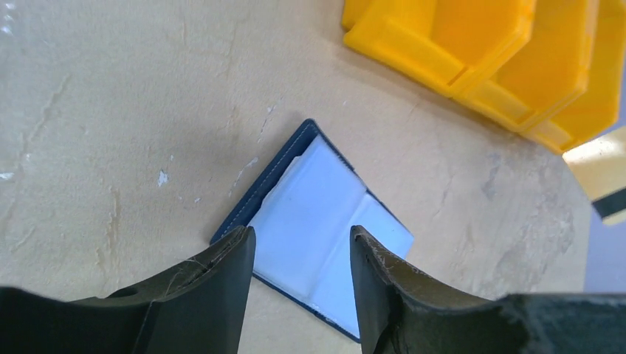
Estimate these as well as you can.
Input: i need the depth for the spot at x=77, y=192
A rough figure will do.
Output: I'd estimate 156 millimeters.
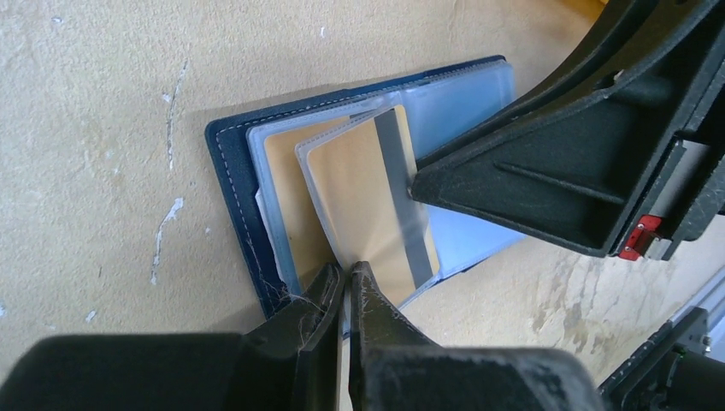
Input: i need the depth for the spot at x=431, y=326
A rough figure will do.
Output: I'd estimate 197 millimeters.
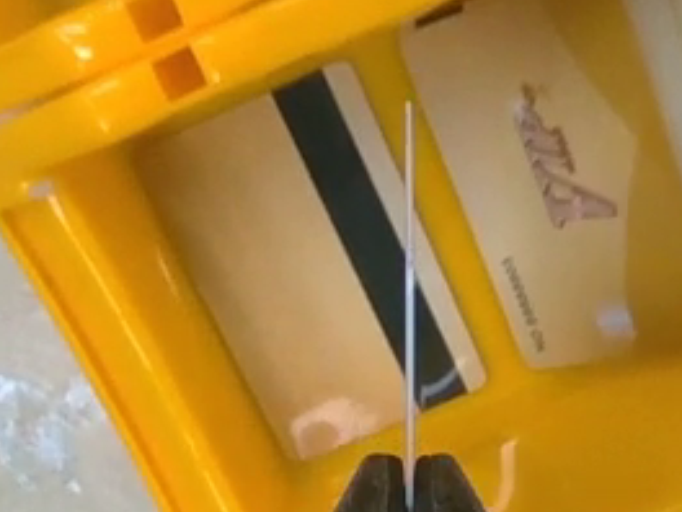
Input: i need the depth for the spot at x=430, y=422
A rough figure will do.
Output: I'd estimate 273 millimeters.
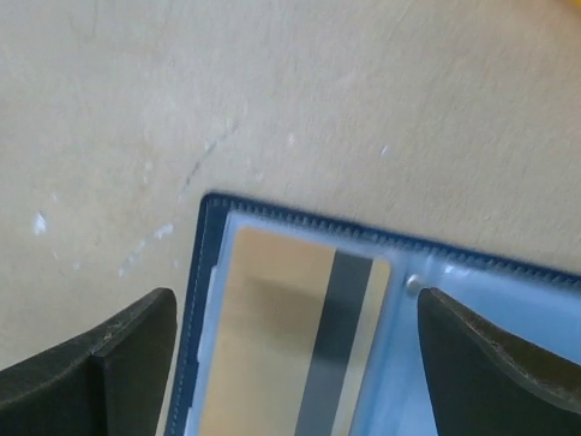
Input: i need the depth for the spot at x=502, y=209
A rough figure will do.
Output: I'd estimate 171 millimeters.
